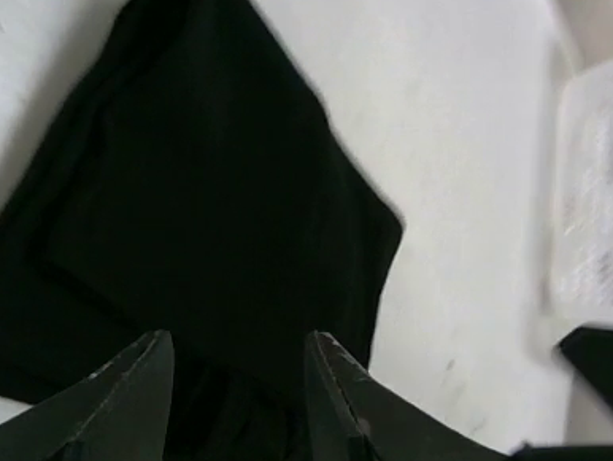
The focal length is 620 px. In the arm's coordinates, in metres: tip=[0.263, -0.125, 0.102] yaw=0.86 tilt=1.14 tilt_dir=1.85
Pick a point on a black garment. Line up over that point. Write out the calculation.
Black garment: pixel (191, 201)
Spot straight below the gripper: (40, 325)
Offset right in the picture: about 0.055 m
Offset up in the picture: about 0.045 m
Picture right, in the arm's axes = (cos(yaw), sin(yaw)) = (cos(0.86), sin(0.86)) = (0.652, 0.758)
Picture up, in the arm's axes = (-sin(yaw), cos(yaw)) = (-0.758, 0.652)
Move = offset right * picture right + offset up * picture up = 0.055 * (0.652, 0.758) + 0.045 * (-0.758, 0.652) = (0.002, 0.071) m
New position = tip + move = (0.263, -0.125) + (0.002, 0.071) = (0.265, -0.054) m
Length of the move = sqrt(0.002^2 + 0.071^2) = 0.071 m
Lined up before the move (within 0.02 m)? 0.071 >= 0.02, so no
